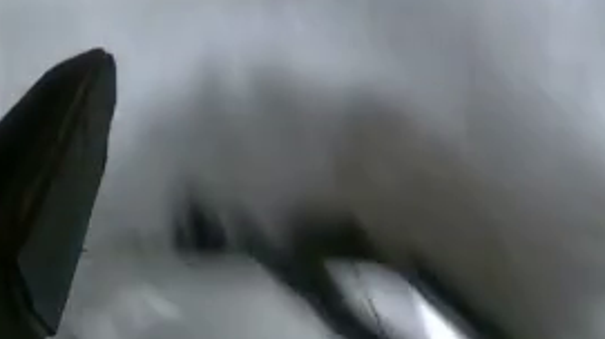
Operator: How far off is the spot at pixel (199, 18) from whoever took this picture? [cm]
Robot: 76.5 cm
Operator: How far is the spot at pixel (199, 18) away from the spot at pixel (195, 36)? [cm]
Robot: 2.0 cm
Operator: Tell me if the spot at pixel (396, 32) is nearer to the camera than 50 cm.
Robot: No
